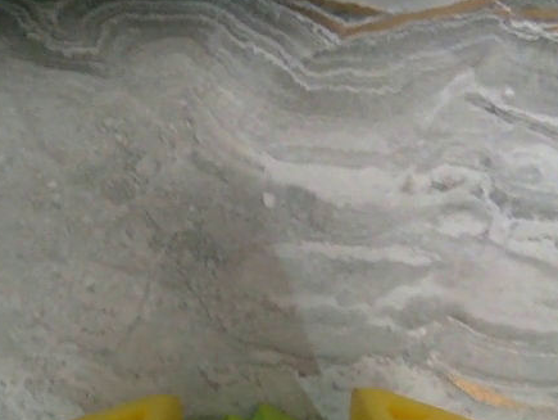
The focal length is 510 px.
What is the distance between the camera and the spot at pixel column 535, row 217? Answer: 0.104 m
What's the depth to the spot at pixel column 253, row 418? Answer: 0.094 m
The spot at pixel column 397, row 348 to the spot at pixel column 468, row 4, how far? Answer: 0.070 m
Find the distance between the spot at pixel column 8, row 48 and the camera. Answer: 0.093 m
